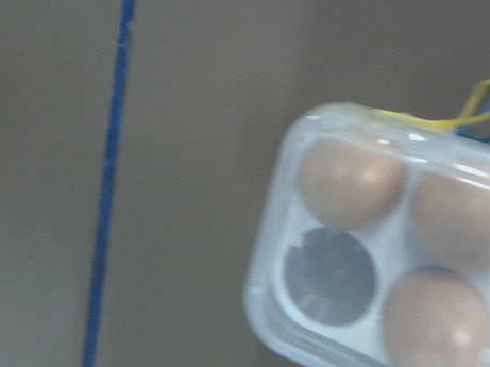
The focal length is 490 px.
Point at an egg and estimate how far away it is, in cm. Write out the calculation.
Location: (436, 317)
Edges: (382, 322), (489, 339)
Apparent size = sqrt((489 - 382)**2 + (339 - 322)**2) = 108 px
Actual size ~ 4.1 cm
Depth = focal length * actual size / apparent size = 490 * 4.1 / 108 = 18.6 cm
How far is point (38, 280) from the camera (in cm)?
32.4
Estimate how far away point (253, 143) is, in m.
0.27
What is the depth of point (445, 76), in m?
0.23
